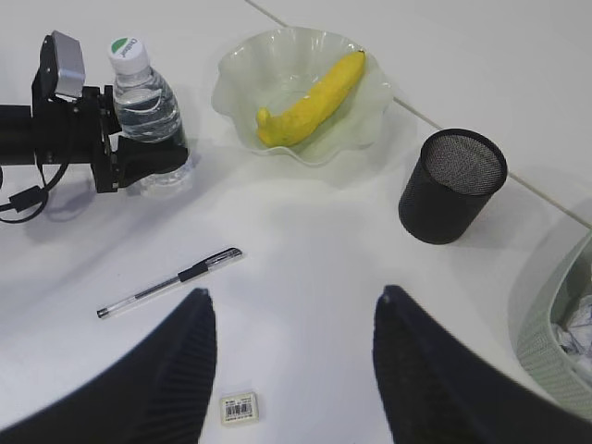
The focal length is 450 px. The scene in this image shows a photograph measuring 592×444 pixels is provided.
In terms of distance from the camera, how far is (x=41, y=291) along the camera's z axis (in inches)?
18.39

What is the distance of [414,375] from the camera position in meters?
0.088

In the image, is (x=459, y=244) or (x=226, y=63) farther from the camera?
(x=226, y=63)

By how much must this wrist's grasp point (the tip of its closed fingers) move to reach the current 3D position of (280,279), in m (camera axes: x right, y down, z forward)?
(-0.017, 0.055, 0.360)

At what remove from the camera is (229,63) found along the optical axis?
582 mm

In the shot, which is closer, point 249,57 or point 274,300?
point 274,300

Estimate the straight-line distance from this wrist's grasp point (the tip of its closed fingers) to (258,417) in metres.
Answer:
0.335

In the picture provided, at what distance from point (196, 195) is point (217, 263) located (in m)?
0.094

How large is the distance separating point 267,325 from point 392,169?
0.246m

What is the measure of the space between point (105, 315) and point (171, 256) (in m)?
0.085

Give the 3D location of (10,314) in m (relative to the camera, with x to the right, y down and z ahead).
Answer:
(-0.285, 0.109, 0.455)

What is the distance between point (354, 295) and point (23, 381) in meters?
0.324

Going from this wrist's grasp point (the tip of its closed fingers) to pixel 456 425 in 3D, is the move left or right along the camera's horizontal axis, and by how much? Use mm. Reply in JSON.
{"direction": "right", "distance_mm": 24}

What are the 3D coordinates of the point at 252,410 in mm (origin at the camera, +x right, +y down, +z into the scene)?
(-40, 182, 403)

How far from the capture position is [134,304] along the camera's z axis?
1.517 ft

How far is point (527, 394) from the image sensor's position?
0.072 m

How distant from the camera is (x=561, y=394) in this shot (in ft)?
1.338

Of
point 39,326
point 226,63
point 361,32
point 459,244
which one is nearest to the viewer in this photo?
point 39,326

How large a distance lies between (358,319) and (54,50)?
37.1 cm

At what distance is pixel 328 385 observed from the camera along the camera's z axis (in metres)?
0.427

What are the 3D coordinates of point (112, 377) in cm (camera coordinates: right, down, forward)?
(-3.1, 2.9, 7.6)

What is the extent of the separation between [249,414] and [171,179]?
26.6 centimetres

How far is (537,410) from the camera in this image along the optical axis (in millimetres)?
67

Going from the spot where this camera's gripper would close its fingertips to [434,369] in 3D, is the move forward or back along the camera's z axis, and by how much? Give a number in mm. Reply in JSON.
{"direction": "back", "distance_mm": 42}

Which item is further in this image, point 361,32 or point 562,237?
point 361,32

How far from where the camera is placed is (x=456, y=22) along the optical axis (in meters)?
0.720

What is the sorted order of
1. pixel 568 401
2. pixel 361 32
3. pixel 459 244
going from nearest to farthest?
pixel 568 401 < pixel 459 244 < pixel 361 32
